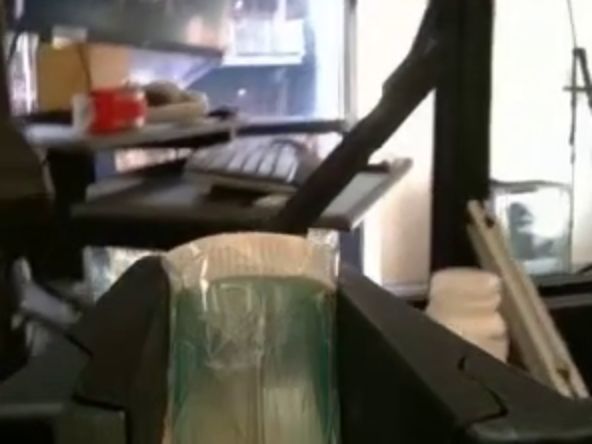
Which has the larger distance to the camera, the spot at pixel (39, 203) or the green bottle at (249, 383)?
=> The spot at pixel (39, 203).
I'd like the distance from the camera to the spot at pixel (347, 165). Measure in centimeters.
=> 55.9 cm.
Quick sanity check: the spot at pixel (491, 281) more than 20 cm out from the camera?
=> Yes.
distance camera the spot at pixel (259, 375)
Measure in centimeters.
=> 8.5 cm.
